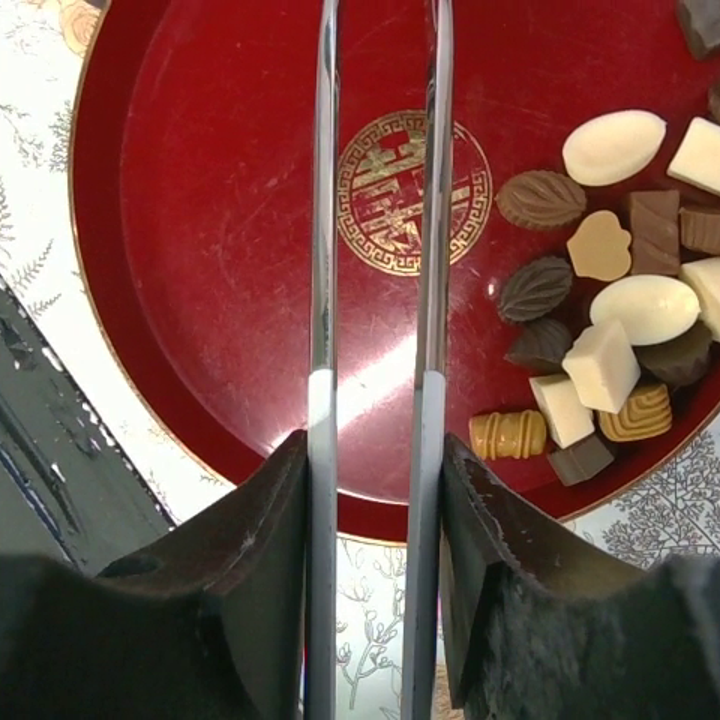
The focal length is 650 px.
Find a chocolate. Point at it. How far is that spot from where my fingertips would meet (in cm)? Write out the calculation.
Where the fingertips would meet: pixel (376, 447), depth ≈ 14.9 cm
Chocolate: pixel (539, 195), depth ≈ 25.8 cm
Ahead = object depth - fingertip depth = 25.8 - 14.9 = 10.9 cm
Right of the fingertips ≈ 6.4 cm
Down from the fingertips ≈ -8.7 cm
Straight-line distance = √(ahead² + right² + down²) = √(10.9² + 6.4² + (-8.7)²) = 15.3 cm
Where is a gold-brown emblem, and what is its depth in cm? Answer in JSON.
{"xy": [384, 156], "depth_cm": 28.2}
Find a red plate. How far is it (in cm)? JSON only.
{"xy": [198, 81], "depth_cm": 29.5}
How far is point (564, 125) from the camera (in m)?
0.266
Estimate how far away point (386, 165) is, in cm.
28.2
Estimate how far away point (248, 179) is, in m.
0.296
